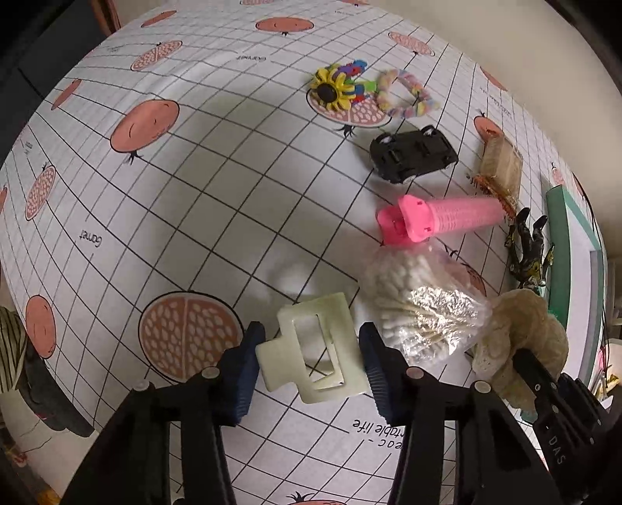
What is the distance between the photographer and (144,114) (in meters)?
0.14

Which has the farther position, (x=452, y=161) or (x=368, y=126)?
(x=368, y=126)

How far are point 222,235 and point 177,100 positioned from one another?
0.14 m

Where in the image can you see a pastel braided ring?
(406,97)

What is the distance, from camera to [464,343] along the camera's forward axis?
12.0cm

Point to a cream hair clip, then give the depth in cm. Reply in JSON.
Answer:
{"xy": [315, 350], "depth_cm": 13.4}

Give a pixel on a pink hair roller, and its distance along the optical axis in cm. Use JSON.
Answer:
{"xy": [439, 220], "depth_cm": 12.7}

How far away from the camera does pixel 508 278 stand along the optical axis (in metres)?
0.16

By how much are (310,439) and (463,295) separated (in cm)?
13.1

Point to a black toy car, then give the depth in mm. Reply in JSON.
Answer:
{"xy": [414, 155], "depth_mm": 133}

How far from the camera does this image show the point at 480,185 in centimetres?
16.8

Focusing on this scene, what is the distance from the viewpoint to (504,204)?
15.3 cm

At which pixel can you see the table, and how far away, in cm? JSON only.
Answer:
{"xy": [194, 194], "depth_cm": 13.8}

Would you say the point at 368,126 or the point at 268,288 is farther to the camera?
the point at 368,126

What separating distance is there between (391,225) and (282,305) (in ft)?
0.26

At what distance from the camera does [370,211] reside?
0.15m

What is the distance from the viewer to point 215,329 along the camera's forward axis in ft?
0.42

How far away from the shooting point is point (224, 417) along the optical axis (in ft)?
0.21

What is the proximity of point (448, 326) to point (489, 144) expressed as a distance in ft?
0.64

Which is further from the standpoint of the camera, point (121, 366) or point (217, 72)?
point (217, 72)

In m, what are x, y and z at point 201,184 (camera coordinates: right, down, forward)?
(-0.072, -0.055, 0.140)

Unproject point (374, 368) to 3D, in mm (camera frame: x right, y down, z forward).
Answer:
(26, 40, 88)

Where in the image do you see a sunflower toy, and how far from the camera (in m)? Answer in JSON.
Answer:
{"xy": [332, 89], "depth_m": 0.134}
